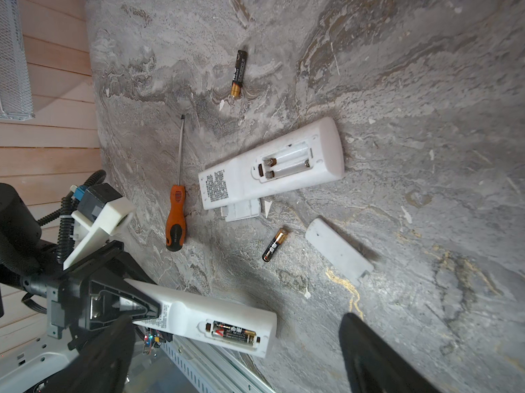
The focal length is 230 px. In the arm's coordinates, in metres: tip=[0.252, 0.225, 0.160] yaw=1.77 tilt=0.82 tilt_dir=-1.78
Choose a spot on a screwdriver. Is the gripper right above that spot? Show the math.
Screwdriver: pixel (174, 228)
Spot straight below the gripper: (347, 239)
Error right in the image ≈ -0.243 m
Error up in the image ≈ -0.037 m, ignoring height (the point only appears above the landing spot because of the viewpoint)
Image right, in the arm's axes = (cos(yaw), sin(yaw)) = (cos(1.77), sin(1.77)) = (-0.198, 0.980)
Image up, in the arm's axes = (-sin(yaw), cos(yaw)) = (-0.980, -0.198)
Move = error right × image right + error up × image up = -0.243 × (-0.198, 0.980) + (-0.037) × (-0.980, -0.198) = (0.084, -0.231) m
Target = tip + move = (0.252, 0.225) + (0.084, -0.231) = (0.336, -0.006) m
Length of the move = √(0.084² + (-0.231)²) = 0.246 m
Lined up (within 0.02 m)? 0.246 ≥ 0.02, so no
